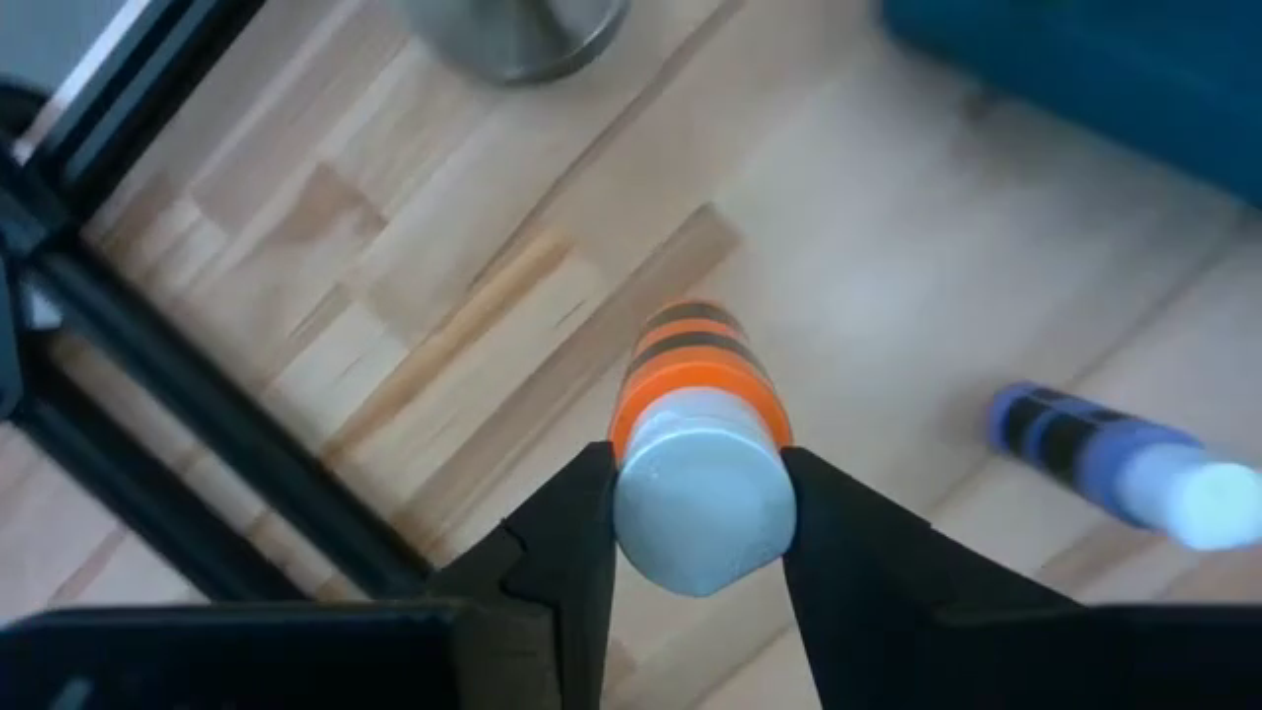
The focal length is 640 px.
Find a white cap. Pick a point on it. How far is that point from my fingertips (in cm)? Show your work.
Where the fingertips would meet: pixel (695, 472), depth ≈ 11.0 cm
White cap: pixel (702, 492), depth ≈ 9.1 cm
Forward = object depth - fingertip depth = 9.1 - 11.0 = -1.9 cm
Right of the fingertips ≈ -0.1 cm
Down from the fingertips ≈ 0.0 cm
Straight-line distance = sqrt(forward^2 + right^2 + down^2) = sqrt((-1.9)^2 + (-0.1)^2 + 0.0^2) = 1.9 cm
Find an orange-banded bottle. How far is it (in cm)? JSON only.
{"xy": [699, 432], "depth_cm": 8.9}
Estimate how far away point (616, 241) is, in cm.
26.5
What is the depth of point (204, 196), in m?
0.269
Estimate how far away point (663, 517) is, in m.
0.092
